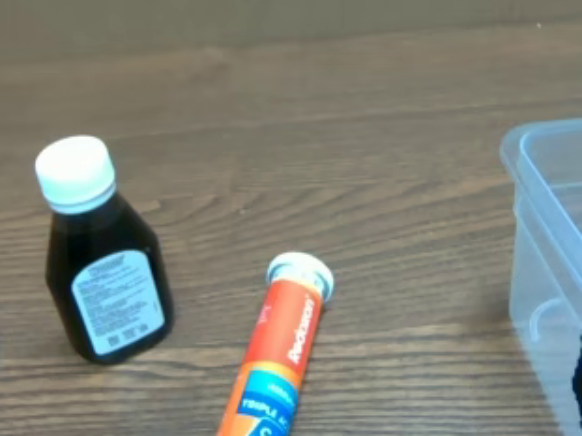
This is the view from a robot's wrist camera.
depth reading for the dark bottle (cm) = 26.7
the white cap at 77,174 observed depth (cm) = 25.1
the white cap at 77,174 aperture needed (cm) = 2.9
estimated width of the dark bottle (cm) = 4.7
